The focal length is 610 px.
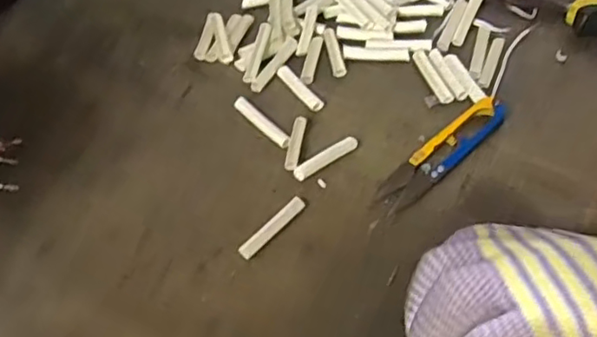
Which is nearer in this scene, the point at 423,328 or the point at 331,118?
the point at 423,328

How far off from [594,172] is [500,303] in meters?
0.17

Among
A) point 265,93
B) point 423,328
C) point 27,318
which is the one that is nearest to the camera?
point 423,328

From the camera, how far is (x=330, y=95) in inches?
14.98

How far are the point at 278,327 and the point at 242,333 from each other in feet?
0.06

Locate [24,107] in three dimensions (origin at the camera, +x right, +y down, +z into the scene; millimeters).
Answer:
(-176, -39, 391)

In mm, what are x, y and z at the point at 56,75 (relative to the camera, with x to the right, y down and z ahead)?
(-163, -63, 409)

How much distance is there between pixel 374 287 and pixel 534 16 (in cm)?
21.6

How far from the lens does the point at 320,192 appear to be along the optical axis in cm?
34.3

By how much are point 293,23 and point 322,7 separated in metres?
0.03

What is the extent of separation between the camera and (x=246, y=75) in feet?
1.28

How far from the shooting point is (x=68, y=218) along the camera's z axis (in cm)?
34.0

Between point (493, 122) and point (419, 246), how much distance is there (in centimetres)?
9.3

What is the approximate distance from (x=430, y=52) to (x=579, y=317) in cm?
23.5

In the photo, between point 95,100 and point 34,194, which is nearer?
point 34,194

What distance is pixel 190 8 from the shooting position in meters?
0.44

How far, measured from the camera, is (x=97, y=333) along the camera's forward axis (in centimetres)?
30.4

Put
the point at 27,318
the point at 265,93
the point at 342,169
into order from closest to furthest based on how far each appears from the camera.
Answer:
the point at 27,318 → the point at 342,169 → the point at 265,93

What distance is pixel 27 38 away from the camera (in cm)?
42.9

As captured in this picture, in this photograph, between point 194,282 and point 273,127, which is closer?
point 194,282

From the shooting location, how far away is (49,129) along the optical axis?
38.0 centimetres

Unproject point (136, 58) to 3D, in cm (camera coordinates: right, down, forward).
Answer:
(-11.1, -7.5, 41.5)

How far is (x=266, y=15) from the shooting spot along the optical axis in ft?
1.38
